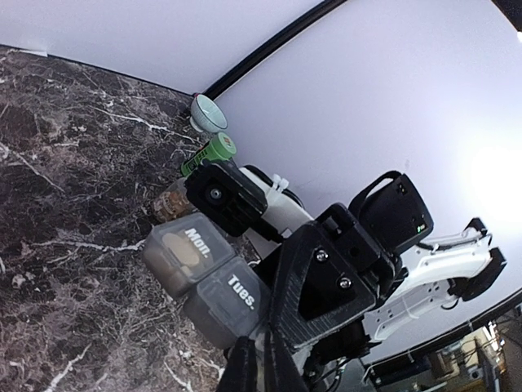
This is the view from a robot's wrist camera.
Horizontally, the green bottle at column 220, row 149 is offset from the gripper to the left.
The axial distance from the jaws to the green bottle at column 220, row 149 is 42.8 centimeters.
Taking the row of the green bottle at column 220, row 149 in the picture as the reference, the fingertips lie below it.
